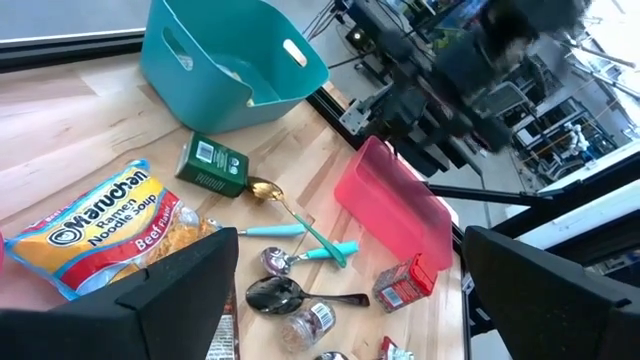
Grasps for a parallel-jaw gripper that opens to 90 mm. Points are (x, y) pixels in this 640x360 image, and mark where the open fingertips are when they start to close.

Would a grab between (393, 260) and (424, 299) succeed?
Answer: Yes

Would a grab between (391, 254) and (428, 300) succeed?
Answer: Yes

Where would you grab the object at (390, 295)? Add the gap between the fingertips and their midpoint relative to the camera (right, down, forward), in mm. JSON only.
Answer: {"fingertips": [[389, 261], [427, 298]], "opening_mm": 86, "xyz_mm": [130, 148, 492]}

